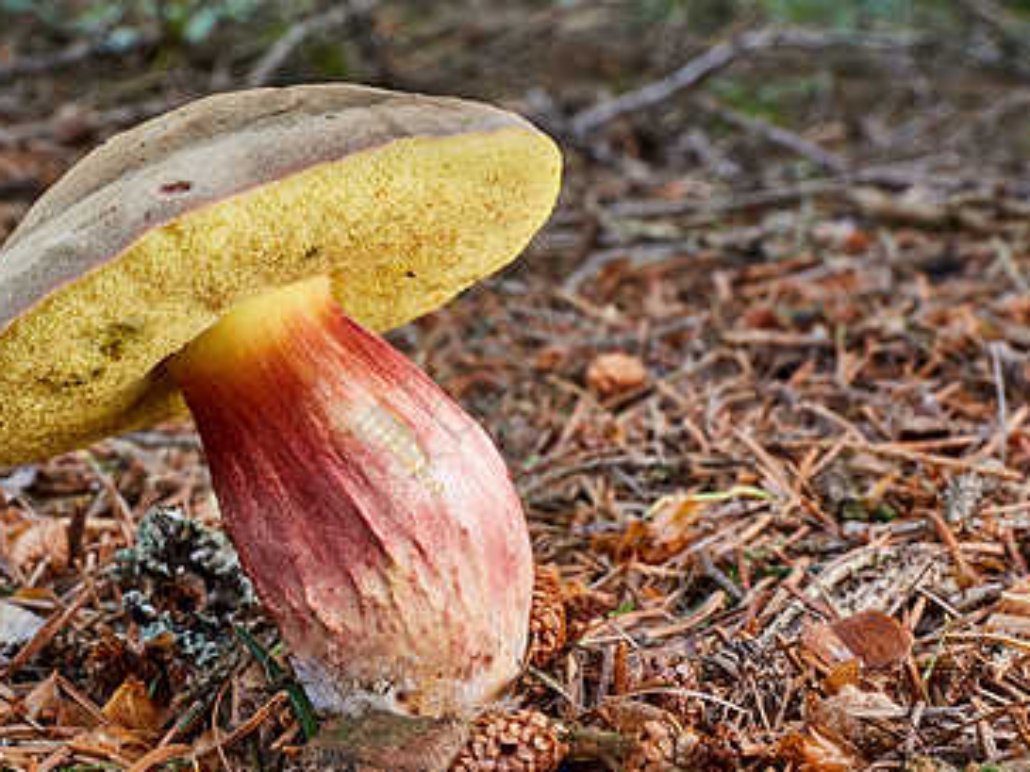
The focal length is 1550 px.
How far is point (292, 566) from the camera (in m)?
0.248
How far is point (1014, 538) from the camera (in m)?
0.285
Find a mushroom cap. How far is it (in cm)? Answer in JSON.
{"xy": [222, 250], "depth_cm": 22.0}
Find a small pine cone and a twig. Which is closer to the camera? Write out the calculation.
Small pine cone: pixel (505, 756), depth ≈ 24.0 cm
Twig: pixel (722, 57), depth ≈ 61.3 cm
Comparison: 24.0 < 61.3
Closer: small pine cone
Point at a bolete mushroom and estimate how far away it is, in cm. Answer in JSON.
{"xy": [278, 363], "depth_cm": 25.1}
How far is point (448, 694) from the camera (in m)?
0.250
